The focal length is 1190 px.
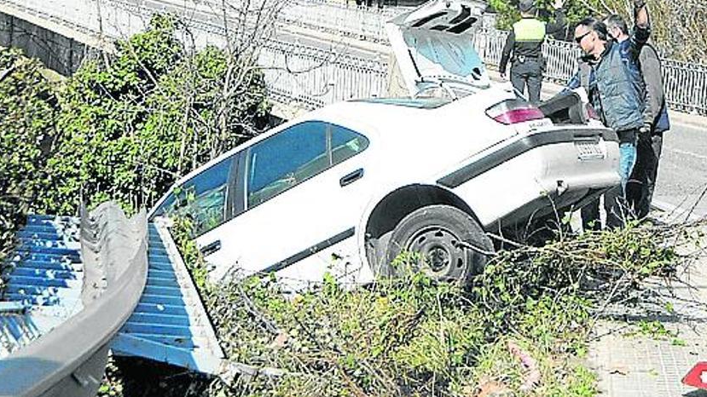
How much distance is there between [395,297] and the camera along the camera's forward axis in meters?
6.98

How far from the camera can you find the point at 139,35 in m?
16.0

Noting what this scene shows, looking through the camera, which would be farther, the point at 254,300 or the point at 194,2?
the point at 194,2

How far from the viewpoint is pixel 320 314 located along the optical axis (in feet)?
22.1

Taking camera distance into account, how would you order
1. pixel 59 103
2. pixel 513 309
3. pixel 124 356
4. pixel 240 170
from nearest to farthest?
pixel 124 356 < pixel 513 309 < pixel 240 170 < pixel 59 103

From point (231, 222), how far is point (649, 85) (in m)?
3.44

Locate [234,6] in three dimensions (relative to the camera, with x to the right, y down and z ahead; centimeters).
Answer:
(-163, -263, 1620)

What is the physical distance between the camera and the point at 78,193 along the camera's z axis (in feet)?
42.1

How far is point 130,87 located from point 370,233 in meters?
7.75

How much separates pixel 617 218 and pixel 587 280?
1.18 metres

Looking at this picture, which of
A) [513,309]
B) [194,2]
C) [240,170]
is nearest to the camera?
[513,309]

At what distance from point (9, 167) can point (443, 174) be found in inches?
106

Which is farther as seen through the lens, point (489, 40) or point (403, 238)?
point (489, 40)

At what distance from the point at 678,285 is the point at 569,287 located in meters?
1.12

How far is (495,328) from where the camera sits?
22.7 ft

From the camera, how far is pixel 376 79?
14.7 meters

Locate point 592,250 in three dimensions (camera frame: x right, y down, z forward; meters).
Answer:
(1.40, 0.31, 6.95)

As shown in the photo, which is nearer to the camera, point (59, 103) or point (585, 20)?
point (585, 20)

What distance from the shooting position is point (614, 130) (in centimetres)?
866

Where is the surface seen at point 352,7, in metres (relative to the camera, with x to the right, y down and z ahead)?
(-0.03, -6.53, 40.46)

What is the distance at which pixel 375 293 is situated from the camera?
7.11 metres

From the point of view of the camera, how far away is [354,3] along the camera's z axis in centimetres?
5230

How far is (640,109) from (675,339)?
2357mm
